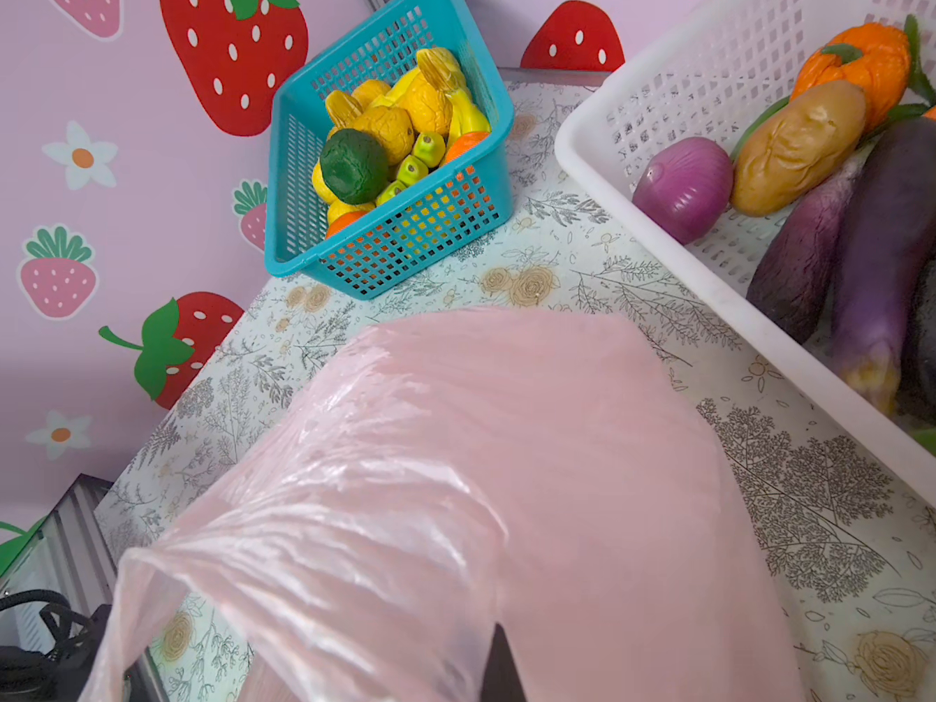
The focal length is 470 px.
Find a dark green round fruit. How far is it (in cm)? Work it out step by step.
Location: (355, 167)
Opposite edges: (321, 170), (386, 162)
Apparent size = √((386 − 321)² + (170 − 162)²) = 65 px
Actual size ≈ 6.7 cm
Distance from the camera = focal length × actual size ÷ apparent size = 470 × 6.7 ÷ 65 = 48.4 cm
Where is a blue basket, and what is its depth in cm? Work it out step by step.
Location: (457, 202)
Opposite edges: (267, 214), (501, 79)
Apparent size = √((501 − 267)² + (214 − 79)²) = 270 px
Actual size ≈ 26.5 cm
Distance from the camera = focal length × actual size ÷ apparent size = 470 × 26.5 ÷ 270 = 46.1 cm
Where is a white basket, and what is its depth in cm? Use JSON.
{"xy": [722, 66], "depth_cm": 35.6}
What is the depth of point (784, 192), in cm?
31.9
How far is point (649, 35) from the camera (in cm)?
48.2
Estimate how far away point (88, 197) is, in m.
0.524
